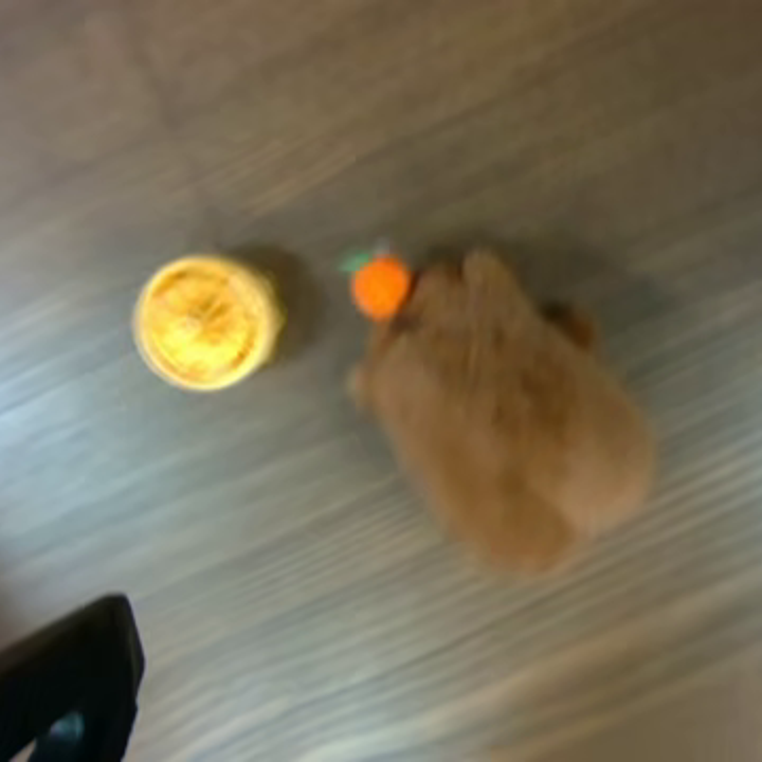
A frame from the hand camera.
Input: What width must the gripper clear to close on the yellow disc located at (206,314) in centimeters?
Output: 5.4 cm.
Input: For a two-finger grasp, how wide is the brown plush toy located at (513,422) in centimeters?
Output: 7.8 cm.
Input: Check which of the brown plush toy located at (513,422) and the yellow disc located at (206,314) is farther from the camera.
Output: The yellow disc.
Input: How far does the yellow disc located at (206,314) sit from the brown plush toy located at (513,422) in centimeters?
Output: 13.3 cm.
